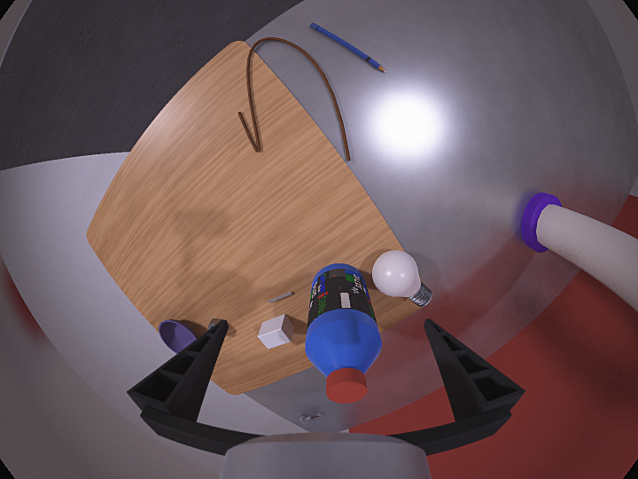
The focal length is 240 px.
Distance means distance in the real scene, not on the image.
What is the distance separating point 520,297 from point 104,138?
93.1 centimetres

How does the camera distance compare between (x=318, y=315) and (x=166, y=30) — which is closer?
(x=318, y=315)

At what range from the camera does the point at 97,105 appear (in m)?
0.280

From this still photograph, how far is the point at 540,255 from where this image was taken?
0.279 m

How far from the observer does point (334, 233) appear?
0.276m

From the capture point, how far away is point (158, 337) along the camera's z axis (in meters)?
1.408

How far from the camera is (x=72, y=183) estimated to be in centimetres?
103.8

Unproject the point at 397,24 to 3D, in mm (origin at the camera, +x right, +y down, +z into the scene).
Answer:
(92, -253, 192)

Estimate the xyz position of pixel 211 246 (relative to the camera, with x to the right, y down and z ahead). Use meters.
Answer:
(-0.137, 0.008, 0.287)

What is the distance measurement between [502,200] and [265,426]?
2437mm

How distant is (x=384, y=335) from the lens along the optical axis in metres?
0.327

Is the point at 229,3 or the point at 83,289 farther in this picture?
the point at 83,289

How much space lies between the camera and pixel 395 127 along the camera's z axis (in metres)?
0.237

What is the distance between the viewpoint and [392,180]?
0.841ft

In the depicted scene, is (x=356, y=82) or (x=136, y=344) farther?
(x=136, y=344)

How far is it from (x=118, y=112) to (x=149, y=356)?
196.4 centimetres

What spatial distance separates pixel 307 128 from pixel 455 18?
0.840ft

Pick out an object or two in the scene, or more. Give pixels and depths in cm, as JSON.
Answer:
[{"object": "bowl", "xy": [176, 334], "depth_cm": 33.8}, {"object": "pencil", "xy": [347, 45], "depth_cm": 20.1}, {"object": "bolt", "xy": [305, 418], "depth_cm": 39.9}, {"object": "block", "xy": [276, 332], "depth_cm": 28.7}, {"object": "bottle", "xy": [342, 332], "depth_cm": 17.9}, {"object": "bulb", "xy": [400, 278], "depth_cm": 23.6}]
